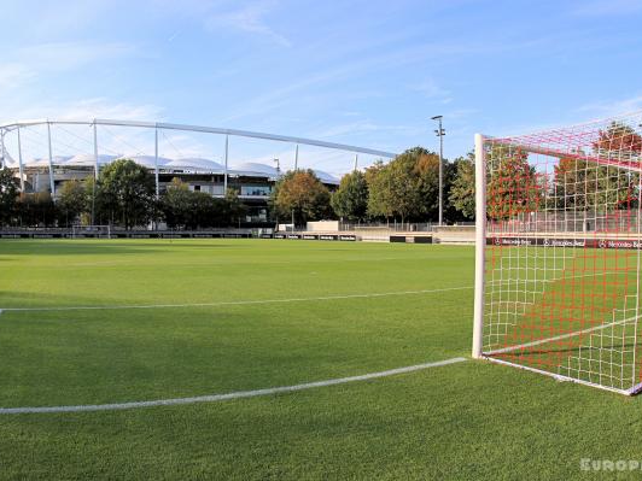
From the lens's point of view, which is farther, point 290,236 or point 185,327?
point 290,236

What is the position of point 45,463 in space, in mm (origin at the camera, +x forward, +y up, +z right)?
(3446, -1508, -1861)

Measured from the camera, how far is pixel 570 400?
4.72 metres

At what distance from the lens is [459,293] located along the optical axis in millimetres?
12039

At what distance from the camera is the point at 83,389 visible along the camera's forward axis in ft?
16.3

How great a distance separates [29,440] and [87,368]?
1977mm

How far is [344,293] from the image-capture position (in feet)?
39.5

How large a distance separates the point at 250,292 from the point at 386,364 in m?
6.72

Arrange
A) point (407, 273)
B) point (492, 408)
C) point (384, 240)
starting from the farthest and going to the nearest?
point (384, 240) > point (407, 273) > point (492, 408)

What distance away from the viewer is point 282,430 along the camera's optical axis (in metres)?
4.01

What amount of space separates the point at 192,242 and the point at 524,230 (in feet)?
150

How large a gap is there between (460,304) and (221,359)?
590 cm

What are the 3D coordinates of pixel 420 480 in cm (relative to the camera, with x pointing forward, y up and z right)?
(326, -154, 64)

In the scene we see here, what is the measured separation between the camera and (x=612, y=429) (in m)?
4.05

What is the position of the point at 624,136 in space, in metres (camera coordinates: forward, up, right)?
(5.93, 1.21, 3.54)

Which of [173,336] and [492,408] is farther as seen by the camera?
[173,336]

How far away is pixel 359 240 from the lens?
214ft

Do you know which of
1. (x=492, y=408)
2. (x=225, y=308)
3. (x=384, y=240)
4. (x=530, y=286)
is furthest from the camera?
(x=384, y=240)

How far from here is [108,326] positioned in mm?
8110

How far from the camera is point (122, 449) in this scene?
12.0 ft

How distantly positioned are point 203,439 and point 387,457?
138 centimetres

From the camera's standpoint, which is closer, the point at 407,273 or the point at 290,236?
the point at 407,273

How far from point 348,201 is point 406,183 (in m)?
15.3
